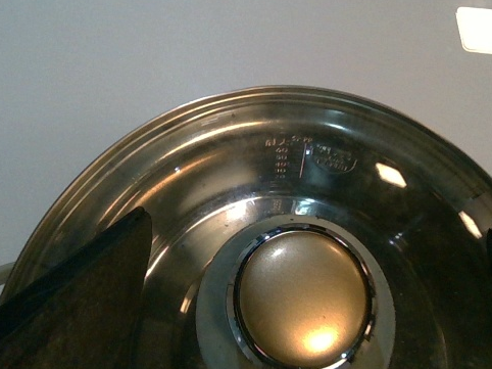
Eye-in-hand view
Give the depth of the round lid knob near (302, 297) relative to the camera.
Depth: 10.8cm.
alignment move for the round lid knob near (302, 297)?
Shift it 0.3cm left and 2.1cm down.
